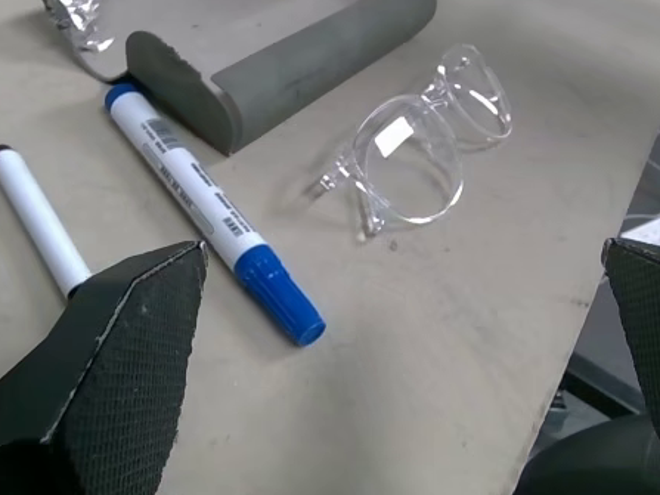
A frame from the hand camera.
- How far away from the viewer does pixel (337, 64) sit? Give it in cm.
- 19.8 cm
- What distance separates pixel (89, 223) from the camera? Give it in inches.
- 6.0 in
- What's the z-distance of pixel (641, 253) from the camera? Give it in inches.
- 3.5 in
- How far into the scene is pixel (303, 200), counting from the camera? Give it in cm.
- 17.4 cm
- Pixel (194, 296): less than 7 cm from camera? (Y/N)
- N
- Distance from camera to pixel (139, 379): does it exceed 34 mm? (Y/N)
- Y
